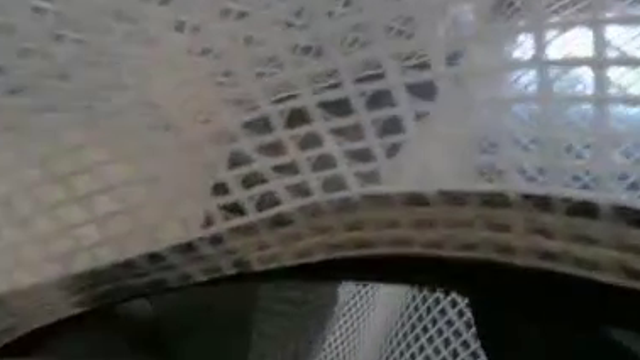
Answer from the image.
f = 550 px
Q: Work out how far pixel (119, 318) is from the camera's viewpoint. Answer in a sentence.
A: Pixel (119, 318) appears at a camera distance of 6.8cm.
Q: How far into the scene is pixel (78, 335), counting from the camera? Answer in a sentence.
A: Relative to the camera, pixel (78, 335) sits at a depth of 6.4cm.
Q: How far does the camera sit from pixel (613, 352)? Answer in a sentence.
A: The picture puts pixel (613, 352) at a depth of 6.2cm.
Q: How far is pixel (126, 332) from where the picture was taken? Answer in a sentence.
A: The distance between the camera and pixel (126, 332) comes out to 6.4cm.
Q: For this image, is pixel (601, 355) less than 4cm away from the camera?
A: No.
Q: How far does pixel (119, 318) sit from pixel (215, 357)? Answer in a sentence.
A: The real-world distance between pixel (215, 357) and pixel (119, 318) is approximately 1.5cm.
